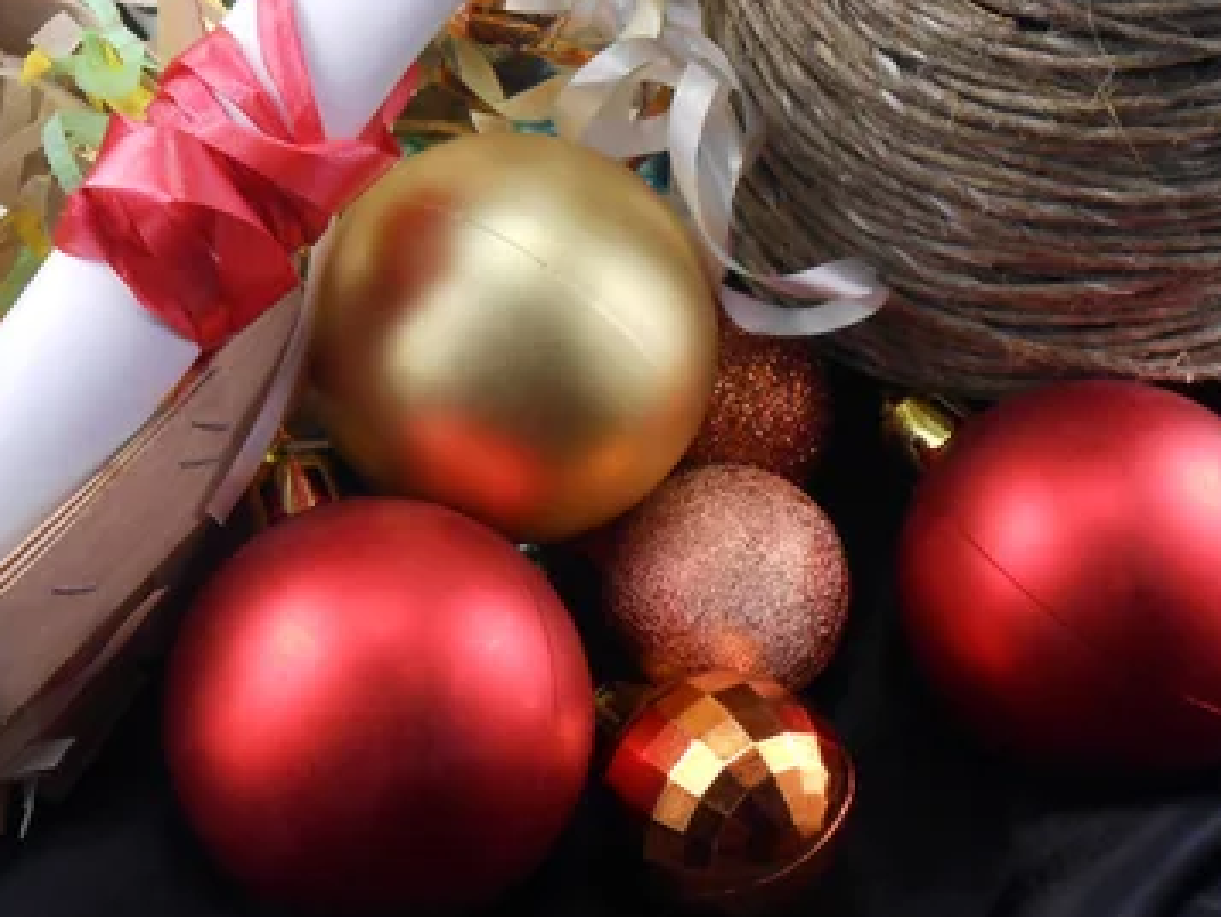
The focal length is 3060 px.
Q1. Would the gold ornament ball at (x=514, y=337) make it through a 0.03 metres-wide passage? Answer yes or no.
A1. No

